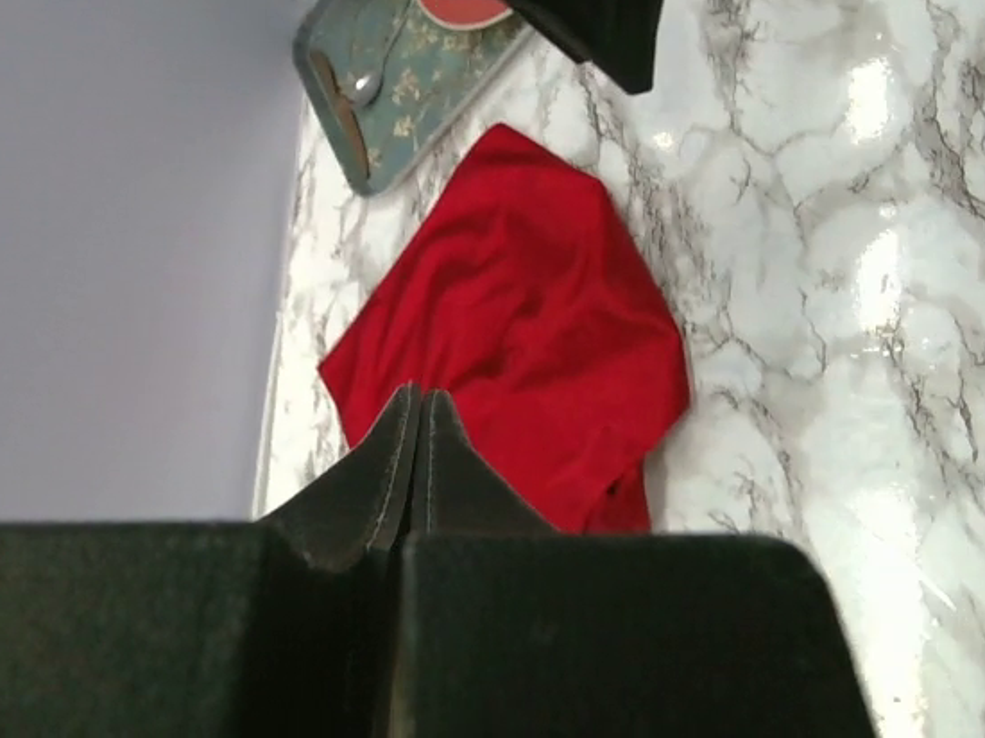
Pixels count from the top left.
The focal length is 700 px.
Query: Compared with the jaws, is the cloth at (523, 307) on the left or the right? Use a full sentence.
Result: In the photo, the cloth at (523, 307) is found to the right of the gripper.
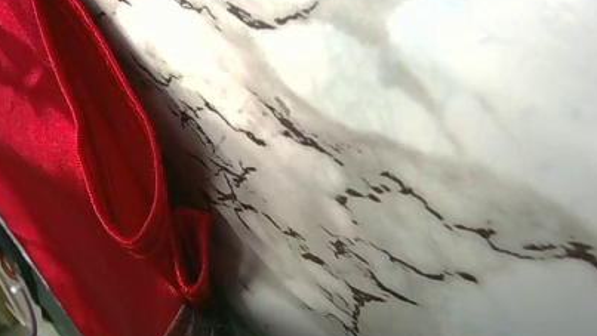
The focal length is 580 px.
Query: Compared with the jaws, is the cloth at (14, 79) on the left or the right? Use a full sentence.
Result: In the photo, the cloth at (14, 79) is found to the left of the gripper.
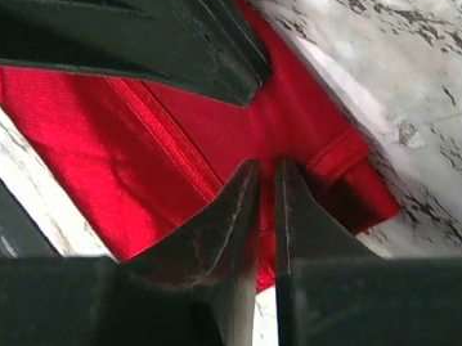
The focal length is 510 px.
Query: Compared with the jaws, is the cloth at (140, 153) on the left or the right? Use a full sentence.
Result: In the photo, the cloth at (140, 153) is found to the left of the gripper.
